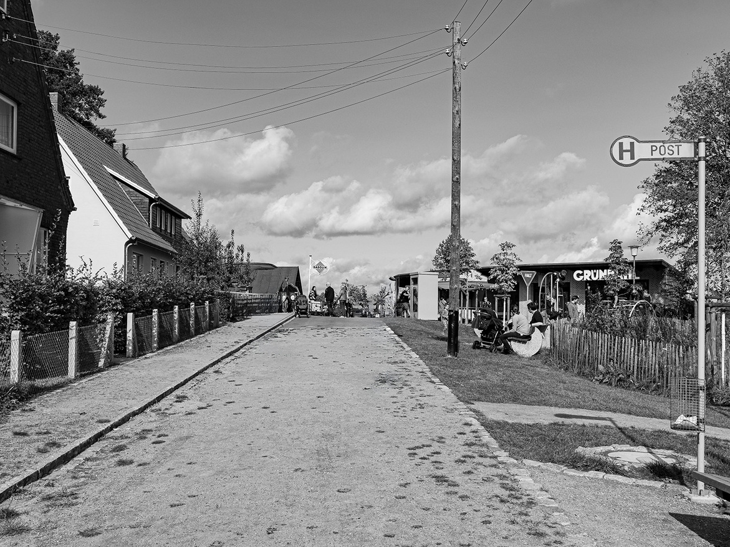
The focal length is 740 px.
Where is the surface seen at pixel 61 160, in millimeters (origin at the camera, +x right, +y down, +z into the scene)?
(-9201, -3433, 21896)

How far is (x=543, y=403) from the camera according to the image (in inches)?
460

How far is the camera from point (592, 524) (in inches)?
218

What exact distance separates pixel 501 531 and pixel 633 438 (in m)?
4.34

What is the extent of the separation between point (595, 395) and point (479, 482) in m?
7.61

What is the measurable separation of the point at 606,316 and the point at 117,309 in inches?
486

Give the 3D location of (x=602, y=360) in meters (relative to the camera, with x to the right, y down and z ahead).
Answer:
(5.10, 1.88, 16.31)

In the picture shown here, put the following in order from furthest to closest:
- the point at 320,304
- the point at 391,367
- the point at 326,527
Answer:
the point at 320,304 → the point at 391,367 → the point at 326,527

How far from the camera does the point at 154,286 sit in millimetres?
17755

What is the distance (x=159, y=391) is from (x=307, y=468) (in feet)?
15.2

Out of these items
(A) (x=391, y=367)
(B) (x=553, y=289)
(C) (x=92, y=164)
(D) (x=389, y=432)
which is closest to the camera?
(D) (x=389, y=432)

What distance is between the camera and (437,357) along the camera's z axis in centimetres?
1698

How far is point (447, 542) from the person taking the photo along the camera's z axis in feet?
16.2

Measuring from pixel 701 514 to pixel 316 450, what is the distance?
11.6 feet

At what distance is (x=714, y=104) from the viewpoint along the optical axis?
36811 mm

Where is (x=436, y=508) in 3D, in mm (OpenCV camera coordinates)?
(550, 1814, 5730)

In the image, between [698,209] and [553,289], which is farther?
[553,289]

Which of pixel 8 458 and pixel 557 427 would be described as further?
pixel 557 427

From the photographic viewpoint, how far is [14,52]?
59.5 feet

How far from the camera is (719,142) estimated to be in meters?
37.6

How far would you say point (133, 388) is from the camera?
10.9m

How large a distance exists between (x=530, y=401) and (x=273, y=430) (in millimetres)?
4895
